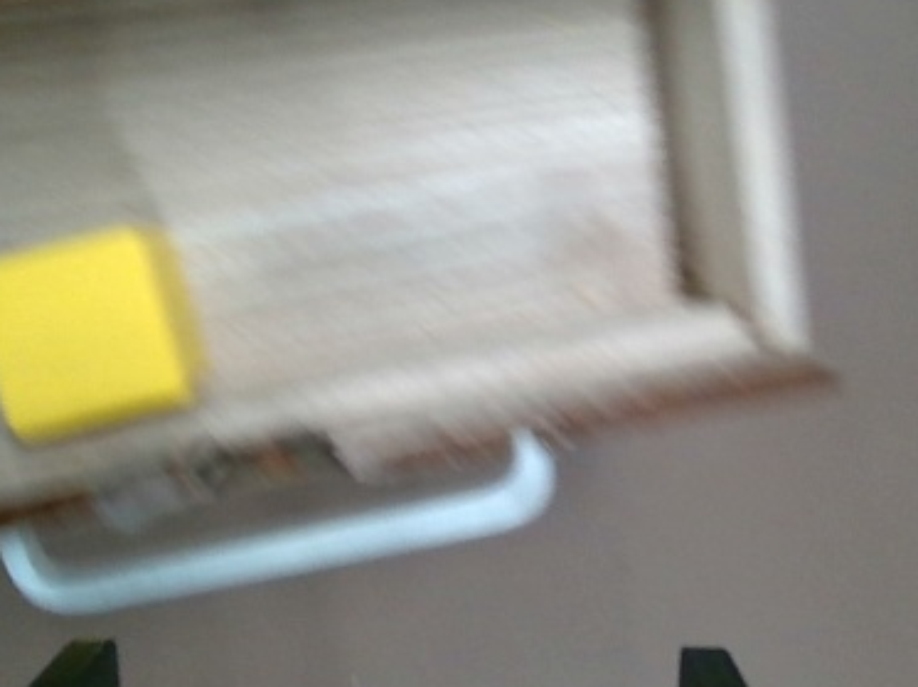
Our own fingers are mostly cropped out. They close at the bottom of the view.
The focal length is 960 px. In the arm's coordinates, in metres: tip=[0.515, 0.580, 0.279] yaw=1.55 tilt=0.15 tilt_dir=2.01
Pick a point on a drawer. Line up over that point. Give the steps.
Drawer: at (367, 198)
Going straight down, the gripper lands at: (373, 492)
Error right in the image ≈ 0.001 m
Error up in the image ≈ 0.094 m
Image right, in the arm's axes = (cos(yaw), sin(yaw)) = (cos(1.55), sin(1.55)) = (0.021, 1.000)
Image up, in the arm's axes = (-sin(yaw), cos(yaw)) = (-1.000, 0.021)
Move = error right × image right + error up × image up = 0.001 × (0.021, 1.000) + 0.094 × (-1.000, 0.021) = (-0.094, 0.003) m
New position = tip + move = (0.515, 0.580) + (-0.094, 0.003) = (0.421, 0.583) m
Distance to move = √((-0.094)² + 0.003²) = 0.094 m
Lined up before moving (within 0.02 m)? 0.094 ≥ 0.02, so no
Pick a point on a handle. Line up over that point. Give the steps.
Handle: at (299, 545)
Going straight down, the gripper lands at: (373, 492)
Error right in the image ≈ -0.024 m
Error up in the image ≈ -0.014 m
Image right, in the arm's axes = (cos(yaw), sin(yaw)) = (cos(1.55), sin(1.55)) = (0.021, 1.000)
Image up, in the arm's axes = (-sin(yaw), cos(yaw)) = (-1.000, 0.021)
Move = error right × image right + error up × image up = -0.024 × (0.021, 1.000) + (-0.014) × (-1.000, 0.021) = (0.013, -0.024) m
New position = tip + move = (0.515, 0.580) + (0.013, -0.024) = (0.528, 0.556) m
Distance to move = √(0.013² + (-0.024)²) = 0.027 m
Lined up before moving (within 0.02 m)? 0.027 ≥ 0.02, so no
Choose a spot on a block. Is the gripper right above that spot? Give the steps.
Block: at (79, 333)
Going straight down, the gripper lands at: (373, 492)
Error right in the image ≈ -0.083 m
Error up in the image ≈ 0.053 m
Image right, in the arm's axes = (cos(yaw), sin(yaw)) = (cos(1.55), sin(1.55)) = (0.021, 1.000)
Image up, in the arm's axes = (-sin(yaw), cos(yaw)) = (-1.000, 0.021)
Move = error right × image right + error up × image up = -0.083 × (0.021, 1.000) + 0.053 × (-1.000, 0.021) = (-0.055, -0.082) m
New position = tip + move = (0.515, 0.580) + (-0.055, -0.082) = (0.460, 0.498) m
Distance to move = √((-0.055)² + (-0.082)²) = 0.099 m
Lined up (within 0.02 m)? 0.099 ≥ 0.02, so no
